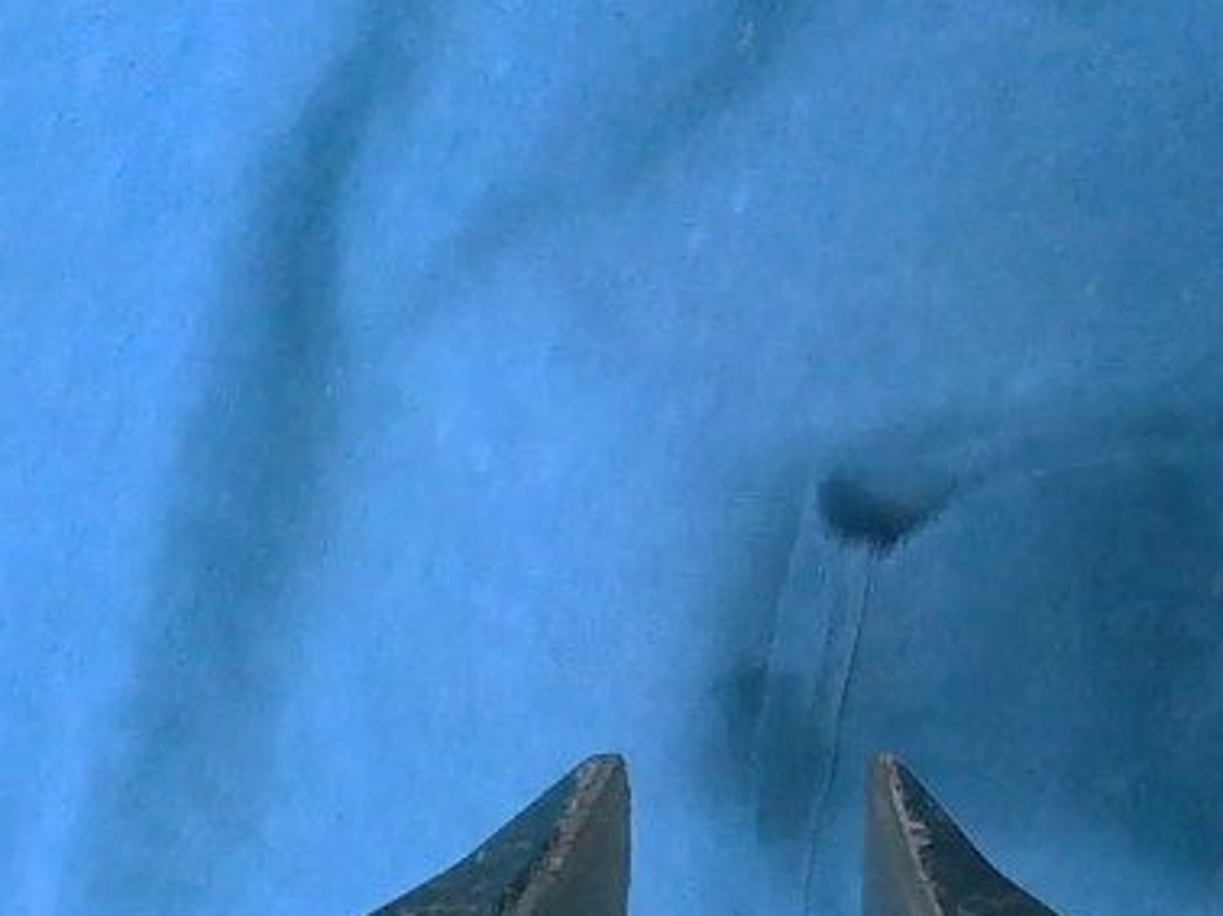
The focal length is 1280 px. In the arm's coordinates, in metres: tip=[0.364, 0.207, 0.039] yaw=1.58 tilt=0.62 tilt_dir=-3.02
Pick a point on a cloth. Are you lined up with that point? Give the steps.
Cloth: at (1143, 351)
Going straight down, the gripper lands at: (761, 733)
Gap right in the image ~ 0.046 m
Gap up in the image ~ 0.051 m
Image right, in the arm's axes = (cos(yaw), sin(yaw)) = (cos(1.58), sin(1.58)) = (-0.009, 1.000)
Image up, in the arm's axes = (-sin(yaw), cos(yaw)) = (-1.000, -0.009)
Move = gap right * image right + gap up * image up = 0.046 * (-0.009, 1.000) + 0.051 * (-1.000, -0.009) = (-0.051, 0.046) m
Goal = tip + move = (0.364, 0.207) + (-0.051, 0.046) = (0.313, 0.253) m
Distance to move = sqrt((-0.051)**2 + 0.046**2) = 0.069 m
Lined up (within 0.02 m)? 0.069 >= 0.02, so no
